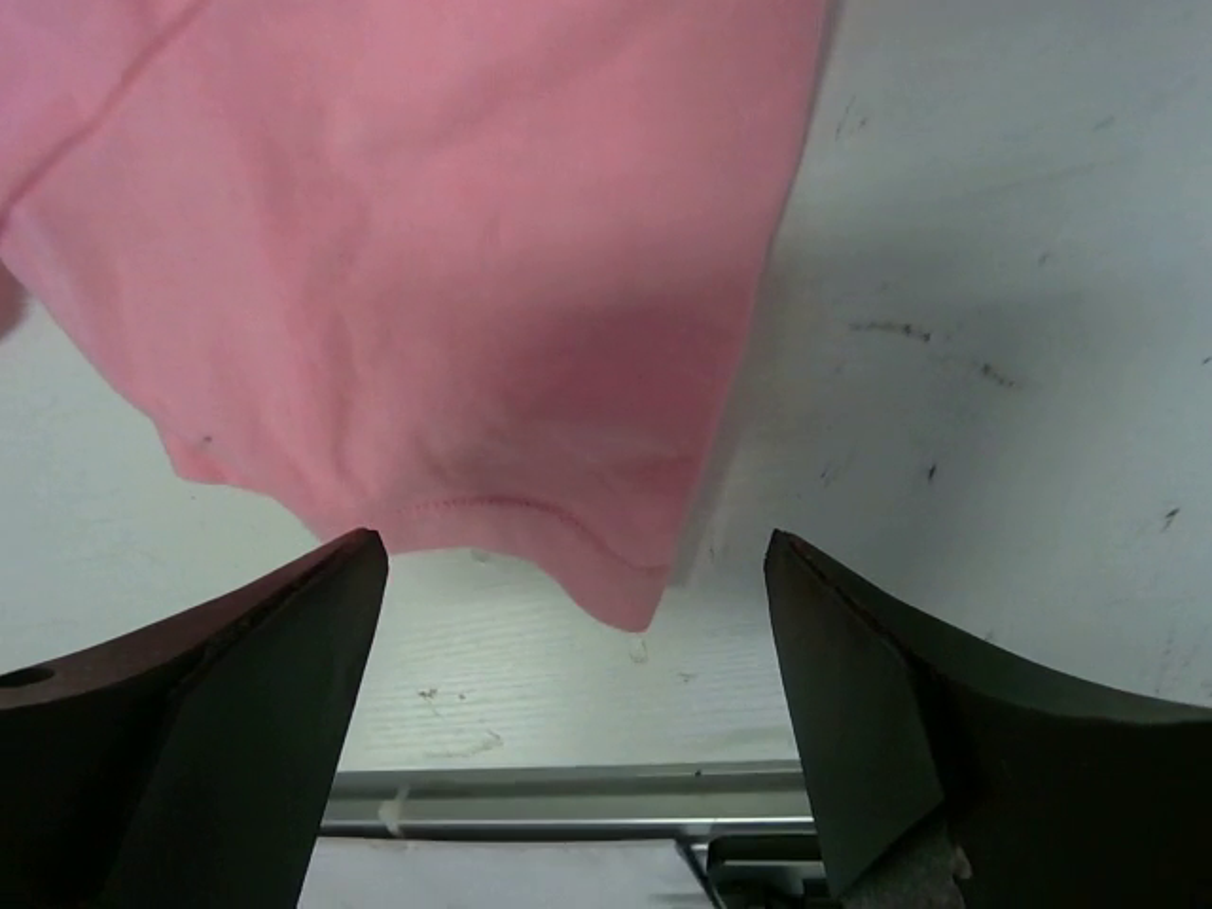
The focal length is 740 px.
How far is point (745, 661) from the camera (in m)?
0.208
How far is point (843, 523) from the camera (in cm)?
17.3
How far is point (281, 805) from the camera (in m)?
0.101
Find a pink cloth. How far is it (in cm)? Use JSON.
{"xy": [413, 260], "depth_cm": 14.9}
